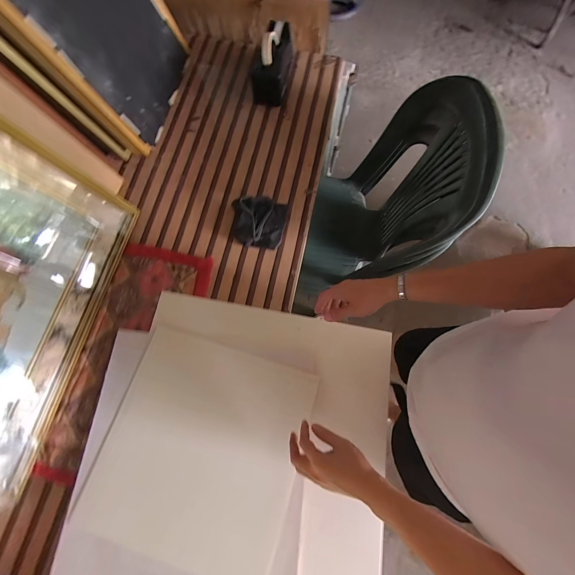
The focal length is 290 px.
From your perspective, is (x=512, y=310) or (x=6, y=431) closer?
(x=512, y=310)

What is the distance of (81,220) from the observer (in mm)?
601

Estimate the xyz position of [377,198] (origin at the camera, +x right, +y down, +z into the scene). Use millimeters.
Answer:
(544, -536, 1767)

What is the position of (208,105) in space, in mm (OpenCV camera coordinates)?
(-221, -509, 820)

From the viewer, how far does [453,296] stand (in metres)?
0.452

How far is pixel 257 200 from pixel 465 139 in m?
0.473

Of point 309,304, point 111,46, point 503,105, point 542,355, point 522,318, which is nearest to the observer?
point 542,355

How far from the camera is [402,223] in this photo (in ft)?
2.762

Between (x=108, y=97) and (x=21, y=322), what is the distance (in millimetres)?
510

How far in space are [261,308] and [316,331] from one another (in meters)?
0.131

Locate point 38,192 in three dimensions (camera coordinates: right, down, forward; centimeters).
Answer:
(-46.1, -17.6, 54.0)

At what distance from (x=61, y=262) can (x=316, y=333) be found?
0.537m

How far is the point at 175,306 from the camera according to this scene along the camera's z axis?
640 mm

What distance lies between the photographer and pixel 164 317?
2.081ft

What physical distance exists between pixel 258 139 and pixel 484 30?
2255 mm

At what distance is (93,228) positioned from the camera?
0.620 meters

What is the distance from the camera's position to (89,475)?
0.544 m

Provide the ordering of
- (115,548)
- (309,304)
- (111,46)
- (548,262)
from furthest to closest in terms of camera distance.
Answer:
(309,304) > (111,46) > (115,548) > (548,262)

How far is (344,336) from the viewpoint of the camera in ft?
2.085

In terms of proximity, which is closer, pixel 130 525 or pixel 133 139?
pixel 130 525

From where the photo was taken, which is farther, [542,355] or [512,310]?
[512,310]

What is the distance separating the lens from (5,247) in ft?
1.684

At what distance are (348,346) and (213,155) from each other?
591 mm
